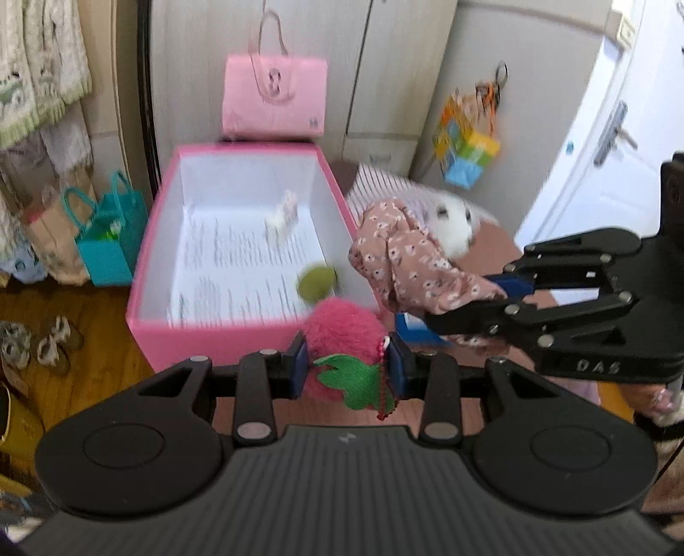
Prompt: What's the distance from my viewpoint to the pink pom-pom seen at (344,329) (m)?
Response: 0.142 metres

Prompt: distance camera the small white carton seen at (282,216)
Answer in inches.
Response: 16.3 inches

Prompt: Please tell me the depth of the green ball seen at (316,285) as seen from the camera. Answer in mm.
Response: 363 millimetres

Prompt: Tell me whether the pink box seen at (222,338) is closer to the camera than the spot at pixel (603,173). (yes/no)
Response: yes

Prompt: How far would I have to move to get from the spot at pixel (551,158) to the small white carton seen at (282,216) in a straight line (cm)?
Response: 72.1 centimetres

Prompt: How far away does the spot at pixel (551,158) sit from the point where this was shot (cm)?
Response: 68.5 centimetres

